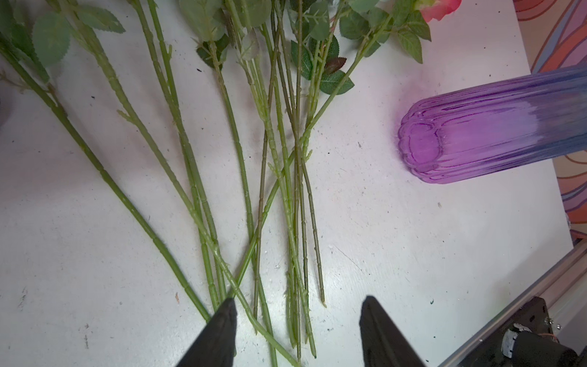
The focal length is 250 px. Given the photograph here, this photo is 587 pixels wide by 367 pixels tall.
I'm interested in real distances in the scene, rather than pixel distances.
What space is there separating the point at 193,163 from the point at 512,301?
0.512 m

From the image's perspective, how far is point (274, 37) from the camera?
0.252 meters

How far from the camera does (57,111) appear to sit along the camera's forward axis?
19.4 cm

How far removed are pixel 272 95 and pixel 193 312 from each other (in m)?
0.213

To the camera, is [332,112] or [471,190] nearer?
[332,112]

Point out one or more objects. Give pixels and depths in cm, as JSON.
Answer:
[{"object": "flower stems", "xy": [265, 148], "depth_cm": 24.4}]

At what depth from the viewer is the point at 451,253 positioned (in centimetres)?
35.4

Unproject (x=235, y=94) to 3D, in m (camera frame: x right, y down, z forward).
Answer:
(-0.060, -0.086, 0.254)

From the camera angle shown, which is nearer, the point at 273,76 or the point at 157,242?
the point at 157,242

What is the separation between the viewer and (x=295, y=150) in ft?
0.851

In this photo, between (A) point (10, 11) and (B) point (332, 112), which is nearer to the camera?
(A) point (10, 11)

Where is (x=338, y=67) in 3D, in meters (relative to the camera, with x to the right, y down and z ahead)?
(0.051, -0.123, 0.276)

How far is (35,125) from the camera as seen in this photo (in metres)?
0.197

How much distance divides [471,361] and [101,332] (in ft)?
1.432

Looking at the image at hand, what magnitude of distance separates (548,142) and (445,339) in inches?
10.58

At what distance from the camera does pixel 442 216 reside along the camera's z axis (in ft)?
1.155

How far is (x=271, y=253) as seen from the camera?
260 mm

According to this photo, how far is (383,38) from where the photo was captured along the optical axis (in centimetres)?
30.7
